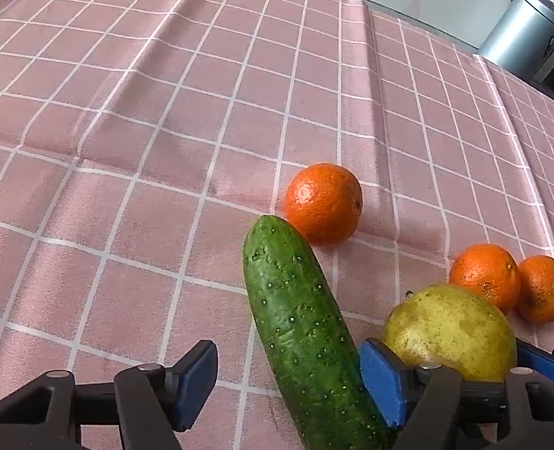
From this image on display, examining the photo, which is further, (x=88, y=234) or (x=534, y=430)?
(x=88, y=234)

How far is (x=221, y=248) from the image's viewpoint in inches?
8.18

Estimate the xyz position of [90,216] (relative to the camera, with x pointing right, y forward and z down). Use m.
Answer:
(-0.094, 0.197, -0.005)

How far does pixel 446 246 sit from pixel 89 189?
215 millimetres

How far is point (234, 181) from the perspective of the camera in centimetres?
23.5

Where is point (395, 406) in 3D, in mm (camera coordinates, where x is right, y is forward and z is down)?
(30, 95, 45)

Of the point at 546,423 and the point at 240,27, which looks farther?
the point at 240,27

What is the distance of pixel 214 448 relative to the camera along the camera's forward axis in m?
0.155

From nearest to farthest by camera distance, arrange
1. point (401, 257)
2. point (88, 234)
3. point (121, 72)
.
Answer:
point (88, 234) < point (401, 257) < point (121, 72)

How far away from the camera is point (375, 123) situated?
29.9 cm

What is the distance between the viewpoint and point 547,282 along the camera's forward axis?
0.724 feet

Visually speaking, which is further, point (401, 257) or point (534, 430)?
point (401, 257)

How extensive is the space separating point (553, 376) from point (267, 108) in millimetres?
236

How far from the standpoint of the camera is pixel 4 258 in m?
0.171

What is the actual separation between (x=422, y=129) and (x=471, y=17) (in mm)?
1505

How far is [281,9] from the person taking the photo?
1.219 feet

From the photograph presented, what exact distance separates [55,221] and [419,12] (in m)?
1.668

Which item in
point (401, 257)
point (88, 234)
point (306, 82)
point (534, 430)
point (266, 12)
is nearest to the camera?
point (534, 430)

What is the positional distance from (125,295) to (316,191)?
0.336 ft

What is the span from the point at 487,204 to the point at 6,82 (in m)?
0.361

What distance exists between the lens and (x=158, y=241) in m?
0.200

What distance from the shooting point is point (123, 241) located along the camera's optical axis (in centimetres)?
19.5

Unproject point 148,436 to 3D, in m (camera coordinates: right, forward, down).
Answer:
(-0.024, 0.068, 0.039)
